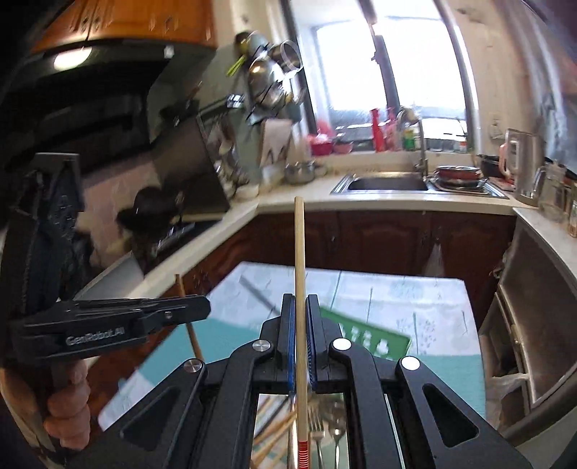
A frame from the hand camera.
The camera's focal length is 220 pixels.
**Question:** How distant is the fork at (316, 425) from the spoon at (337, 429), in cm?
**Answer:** approx. 3.6 cm

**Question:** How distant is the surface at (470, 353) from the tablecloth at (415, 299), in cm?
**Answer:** approx. 21.5 cm

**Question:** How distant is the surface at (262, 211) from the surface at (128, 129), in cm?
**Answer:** approx. 122.3 cm

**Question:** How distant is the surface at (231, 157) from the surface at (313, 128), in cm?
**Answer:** approx. 80.9 cm

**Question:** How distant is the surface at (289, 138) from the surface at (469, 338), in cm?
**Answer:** approx. 168.8 cm

